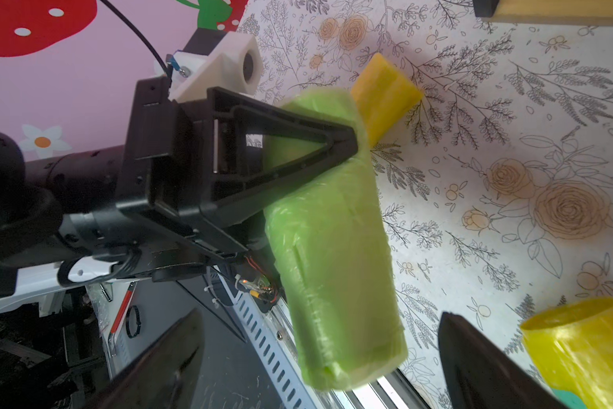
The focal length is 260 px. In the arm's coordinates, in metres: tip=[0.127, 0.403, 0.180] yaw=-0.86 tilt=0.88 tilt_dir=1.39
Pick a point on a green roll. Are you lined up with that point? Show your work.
Green roll: pixel (324, 226)
Going straight down, the gripper lands at: (439, 277)
Offset right in the image ~ -0.011 m
Offset up in the image ~ 0.036 m
Image right, in the arm's axes = (cos(yaw), sin(yaw)) = (cos(-0.86), sin(-0.86)) = (0.652, -0.758)
Image up, in the arm's axes = (-sin(yaw), cos(yaw)) = (0.758, 0.652)
Move = offset right * image right + offset up * image up = -0.011 * (0.652, -0.758) + 0.036 * (0.758, 0.652) = (0.020, 0.032) m
New position = tip + move = (0.127, 0.403) + (0.020, 0.032) = (0.147, 0.435) m
Distance to move = sqrt(0.020**2 + 0.032**2) = 0.038 m
Lined up (within 0.02 m)? 0.038 >= 0.02, so no
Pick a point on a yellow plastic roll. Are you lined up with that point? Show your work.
Yellow plastic roll: pixel (384, 94)
Going straight down, the gripper lands at: (439, 277)
Offset right in the image ~ -0.025 m
Offset up in the image ~ 0.148 m
Image right, in the arm's axes = (cos(yaw), sin(yaw)) = (cos(-0.86), sin(-0.86)) = (0.652, -0.758)
Image up, in the arm's axes = (-sin(yaw), cos(yaw)) = (0.758, 0.652)
Move = offset right * image right + offset up * image up = -0.025 * (0.652, -0.758) + 0.148 * (0.758, 0.652) = (0.096, 0.115) m
New position = tip + move = (0.127, 0.403) + (0.096, 0.115) = (0.223, 0.518) m
Distance to move = sqrt(0.096**2 + 0.115**2) = 0.150 m
Lined up (within 0.02 m)? 0.150 >= 0.02, so no
